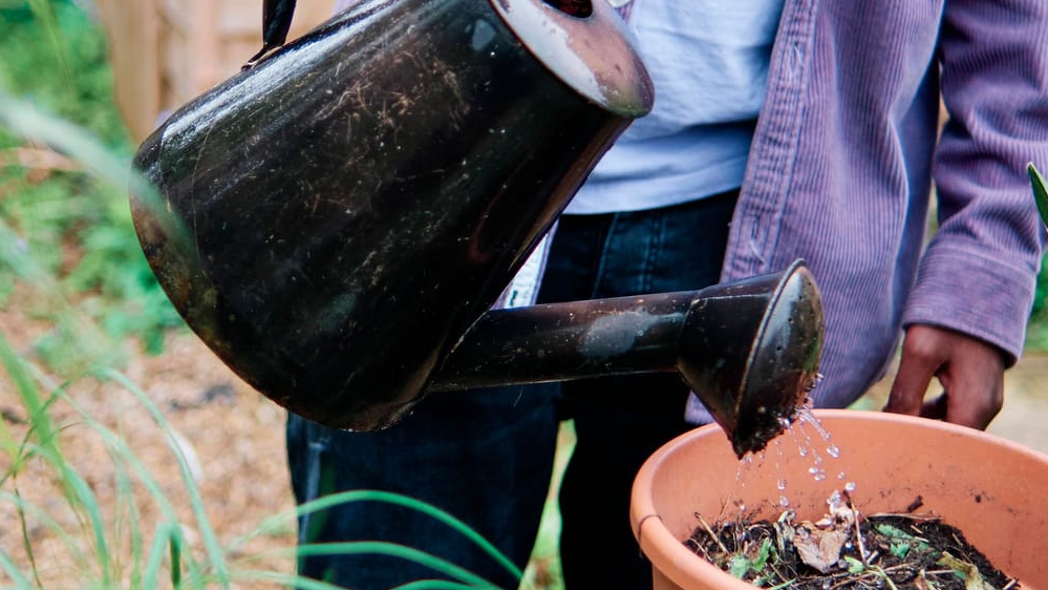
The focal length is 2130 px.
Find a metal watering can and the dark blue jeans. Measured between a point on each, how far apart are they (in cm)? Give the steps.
Metal watering can: pixel (433, 192), depth ~ 101.4 cm
Dark blue jeans: pixel (508, 499), depth ~ 142.2 cm
Gap across the image ~ 21.4 cm
Depth gap = 142.2 - 101.4 = 40.8 cm
Distance = sqrt(gap across the image**2 + depth gap**2) = sqrt(21.4**2 + 40.8**2) = 46.1 cm
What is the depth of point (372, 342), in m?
1.04
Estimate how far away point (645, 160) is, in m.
1.39
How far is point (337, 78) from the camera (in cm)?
103.4
